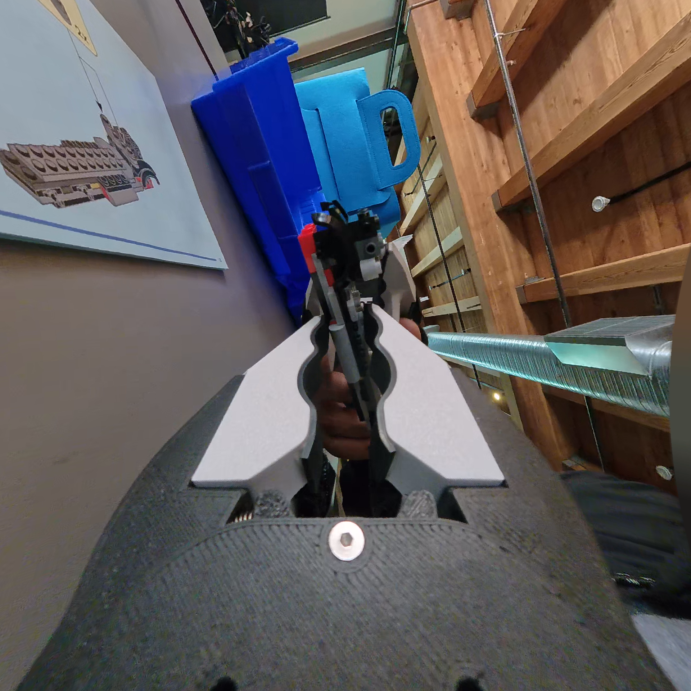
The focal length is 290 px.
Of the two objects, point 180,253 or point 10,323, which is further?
point 180,253

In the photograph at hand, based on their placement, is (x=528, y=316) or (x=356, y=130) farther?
(x=528, y=316)

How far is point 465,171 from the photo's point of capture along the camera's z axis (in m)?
3.734

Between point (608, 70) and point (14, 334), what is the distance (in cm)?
378.1

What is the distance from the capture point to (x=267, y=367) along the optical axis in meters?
0.097

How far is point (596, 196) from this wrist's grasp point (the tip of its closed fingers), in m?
3.693

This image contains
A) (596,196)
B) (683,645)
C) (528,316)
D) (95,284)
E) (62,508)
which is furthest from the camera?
(528,316)

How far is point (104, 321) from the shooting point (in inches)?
3.74

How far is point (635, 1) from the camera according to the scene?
6.603ft

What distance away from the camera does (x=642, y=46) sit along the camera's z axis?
6.701 feet

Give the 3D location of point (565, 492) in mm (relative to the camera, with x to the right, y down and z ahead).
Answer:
(46, 31, 61)

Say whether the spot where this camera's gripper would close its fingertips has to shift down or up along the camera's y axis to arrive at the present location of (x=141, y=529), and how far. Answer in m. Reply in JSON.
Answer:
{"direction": "down", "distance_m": 0.051}

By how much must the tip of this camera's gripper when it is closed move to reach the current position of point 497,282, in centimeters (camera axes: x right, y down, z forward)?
(199.8, -81.4, 365.7)

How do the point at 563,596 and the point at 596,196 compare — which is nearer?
the point at 563,596

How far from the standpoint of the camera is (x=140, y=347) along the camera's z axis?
10.7 cm

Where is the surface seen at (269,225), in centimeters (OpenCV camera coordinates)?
(-8.7, -13.6, 33.0)

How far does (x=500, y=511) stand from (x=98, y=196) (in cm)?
15.7

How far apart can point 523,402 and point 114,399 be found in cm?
460.3

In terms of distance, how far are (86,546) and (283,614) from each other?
61mm

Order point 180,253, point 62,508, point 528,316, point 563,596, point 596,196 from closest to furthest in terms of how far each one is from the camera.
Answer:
point 563,596
point 62,508
point 180,253
point 596,196
point 528,316

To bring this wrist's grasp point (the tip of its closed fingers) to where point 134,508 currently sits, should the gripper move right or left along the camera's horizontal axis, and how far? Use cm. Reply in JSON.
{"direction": "left", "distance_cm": 4.3}

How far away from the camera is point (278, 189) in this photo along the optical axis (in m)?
0.296

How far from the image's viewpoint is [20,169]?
0.259 ft

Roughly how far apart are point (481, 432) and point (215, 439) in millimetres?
68

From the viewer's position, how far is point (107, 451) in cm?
8.3

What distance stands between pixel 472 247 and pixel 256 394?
432.6cm

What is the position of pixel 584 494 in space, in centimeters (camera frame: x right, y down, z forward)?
(24.9, 15.5, 30.2)
